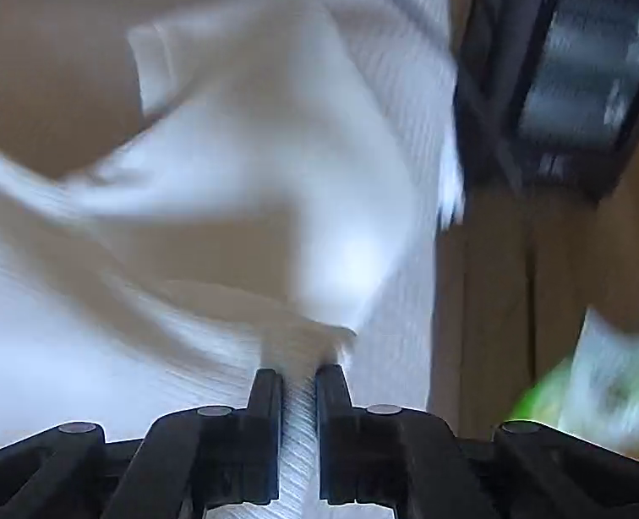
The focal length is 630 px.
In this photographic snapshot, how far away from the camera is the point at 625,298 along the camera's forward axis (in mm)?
753

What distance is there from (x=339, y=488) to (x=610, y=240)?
2.686 ft

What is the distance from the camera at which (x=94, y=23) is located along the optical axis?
0.346 metres

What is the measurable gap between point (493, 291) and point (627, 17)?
1.237 feet

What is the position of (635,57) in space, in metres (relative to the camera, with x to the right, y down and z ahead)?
(0.403, -0.252, 0.703)

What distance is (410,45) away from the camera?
35.0cm

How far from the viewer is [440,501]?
7.0 cm

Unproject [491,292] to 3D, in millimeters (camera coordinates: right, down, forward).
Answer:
(207, 41, 743)

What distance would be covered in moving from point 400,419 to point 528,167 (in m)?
0.828

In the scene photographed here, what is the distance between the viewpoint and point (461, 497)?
7.1 cm

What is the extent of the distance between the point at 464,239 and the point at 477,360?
17.0 cm

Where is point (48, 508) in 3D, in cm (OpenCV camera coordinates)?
(-3.1, 2.9, 6.5)

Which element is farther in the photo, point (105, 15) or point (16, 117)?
point (105, 15)

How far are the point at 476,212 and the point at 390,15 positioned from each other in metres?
0.487

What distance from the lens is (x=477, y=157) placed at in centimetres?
87.8

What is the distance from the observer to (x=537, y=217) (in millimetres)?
822

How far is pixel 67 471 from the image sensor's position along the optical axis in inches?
2.84

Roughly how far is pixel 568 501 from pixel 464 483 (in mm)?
14

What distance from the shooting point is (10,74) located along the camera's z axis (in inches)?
12.35
